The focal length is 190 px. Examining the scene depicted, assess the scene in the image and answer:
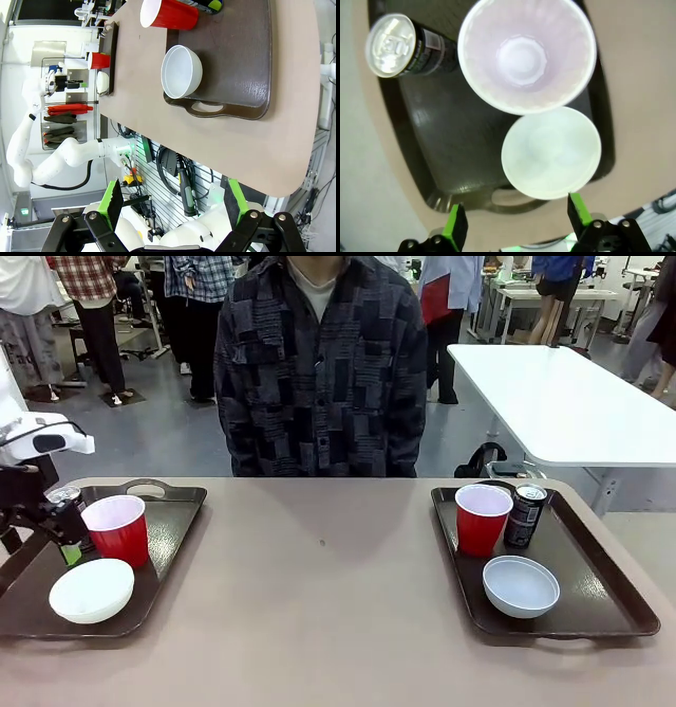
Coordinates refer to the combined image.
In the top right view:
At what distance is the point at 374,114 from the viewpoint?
0.788 ft

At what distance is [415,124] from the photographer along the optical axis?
0.252m

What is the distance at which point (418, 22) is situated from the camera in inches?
8.35

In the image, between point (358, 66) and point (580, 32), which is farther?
point (358, 66)

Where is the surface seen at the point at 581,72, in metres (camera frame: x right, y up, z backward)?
(0.060, 0.045, -0.136)

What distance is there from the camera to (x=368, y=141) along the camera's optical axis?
26.2 cm

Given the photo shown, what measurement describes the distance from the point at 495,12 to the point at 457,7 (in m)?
0.105

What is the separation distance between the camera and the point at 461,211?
12.5 centimetres

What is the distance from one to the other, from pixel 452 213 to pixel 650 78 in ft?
1.064

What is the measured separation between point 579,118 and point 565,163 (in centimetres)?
6.9

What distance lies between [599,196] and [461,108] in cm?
26.8

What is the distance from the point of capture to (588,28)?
0.119 m

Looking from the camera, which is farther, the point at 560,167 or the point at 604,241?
the point at 560,167

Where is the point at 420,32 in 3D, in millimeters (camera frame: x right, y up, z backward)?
(-68, 79, -130)

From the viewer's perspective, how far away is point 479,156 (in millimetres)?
269

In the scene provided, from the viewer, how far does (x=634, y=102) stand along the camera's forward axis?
24.4 cm

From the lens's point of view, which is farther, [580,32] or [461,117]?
[461,117]
